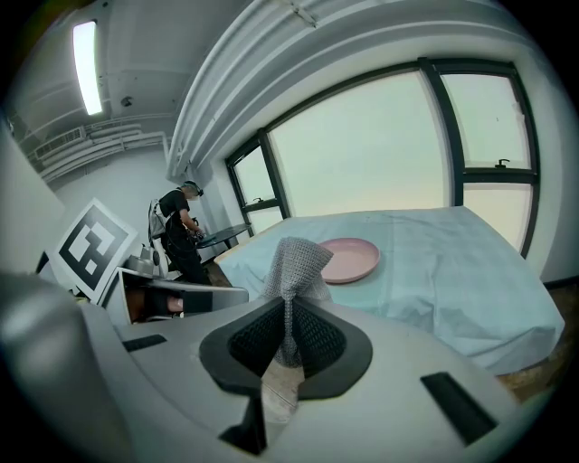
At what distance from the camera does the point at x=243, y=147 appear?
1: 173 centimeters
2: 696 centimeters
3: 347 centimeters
1: 173 centimeters
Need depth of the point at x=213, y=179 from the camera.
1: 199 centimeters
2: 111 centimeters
1: 199 centimeters
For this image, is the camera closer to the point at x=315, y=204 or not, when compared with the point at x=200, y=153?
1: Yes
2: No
1: Yes
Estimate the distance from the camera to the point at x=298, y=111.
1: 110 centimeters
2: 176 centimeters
1: 110 centimeters
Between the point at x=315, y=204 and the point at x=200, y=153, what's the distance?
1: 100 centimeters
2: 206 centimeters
2: 206 centimeters
